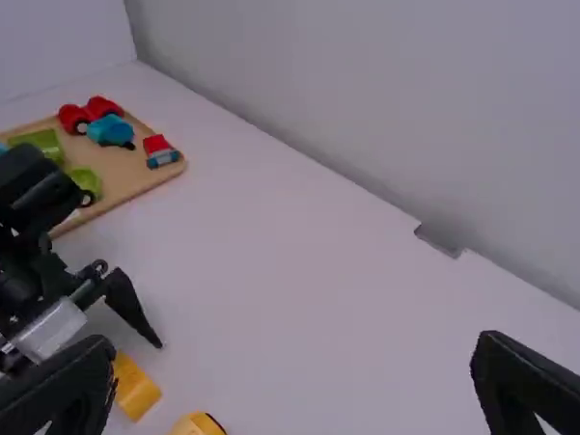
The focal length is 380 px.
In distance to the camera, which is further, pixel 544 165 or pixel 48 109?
pixel 48 109

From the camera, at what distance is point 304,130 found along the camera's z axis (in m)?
0.64

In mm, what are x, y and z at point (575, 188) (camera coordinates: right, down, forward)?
(308, -31, 401)

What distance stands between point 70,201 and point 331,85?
0.38m

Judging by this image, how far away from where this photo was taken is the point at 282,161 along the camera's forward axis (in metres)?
0.61

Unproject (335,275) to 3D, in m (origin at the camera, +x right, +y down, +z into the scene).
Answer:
(0.055, 0.070, 0.458)

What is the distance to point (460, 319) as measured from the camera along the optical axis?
1.389ft

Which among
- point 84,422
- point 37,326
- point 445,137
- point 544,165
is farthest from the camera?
point 445,137

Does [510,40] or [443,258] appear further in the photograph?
[443,258]

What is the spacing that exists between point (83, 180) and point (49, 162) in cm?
21.8

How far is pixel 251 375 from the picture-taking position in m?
0.37

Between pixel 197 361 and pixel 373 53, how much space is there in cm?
42.1

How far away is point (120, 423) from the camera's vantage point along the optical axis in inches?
13.09

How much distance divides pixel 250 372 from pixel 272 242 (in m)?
0.17

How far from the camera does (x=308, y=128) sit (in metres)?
0.63

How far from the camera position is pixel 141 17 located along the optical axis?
0.80 metres

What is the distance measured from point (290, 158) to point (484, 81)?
30.3 cm

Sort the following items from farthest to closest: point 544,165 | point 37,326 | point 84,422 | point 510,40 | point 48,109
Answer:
1. point 48,109
2. point 544,165
3. point 510,40
4. point 37,326
5. point 84,422

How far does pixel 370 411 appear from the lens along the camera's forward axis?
1.146 ft

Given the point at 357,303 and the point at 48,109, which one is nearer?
the point at 357,303

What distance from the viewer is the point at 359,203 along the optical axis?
0.55 m

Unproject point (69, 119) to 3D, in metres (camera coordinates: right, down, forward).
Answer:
(-0.361, -0.162, 0.619)

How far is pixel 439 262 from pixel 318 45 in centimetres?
34.2
